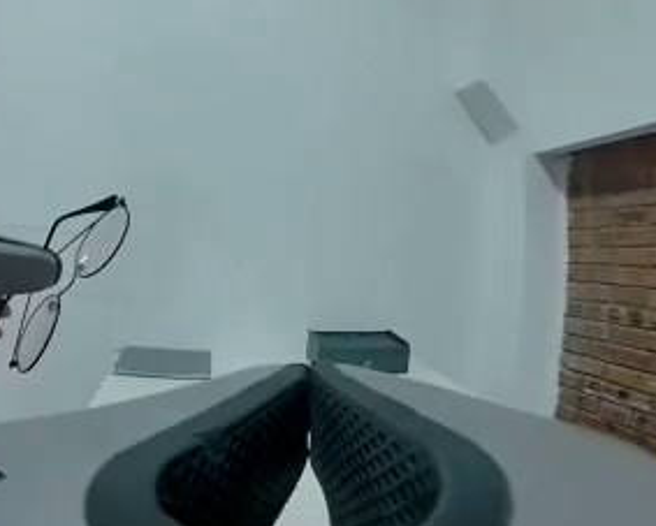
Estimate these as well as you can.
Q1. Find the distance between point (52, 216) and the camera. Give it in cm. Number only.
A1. 77.9

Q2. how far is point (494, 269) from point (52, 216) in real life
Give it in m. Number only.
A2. 1.416

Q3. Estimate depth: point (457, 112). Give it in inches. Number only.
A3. 46.1

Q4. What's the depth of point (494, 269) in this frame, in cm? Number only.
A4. 123.0

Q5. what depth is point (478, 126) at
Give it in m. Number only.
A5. 1.205

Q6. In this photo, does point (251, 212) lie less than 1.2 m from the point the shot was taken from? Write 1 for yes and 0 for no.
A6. 1

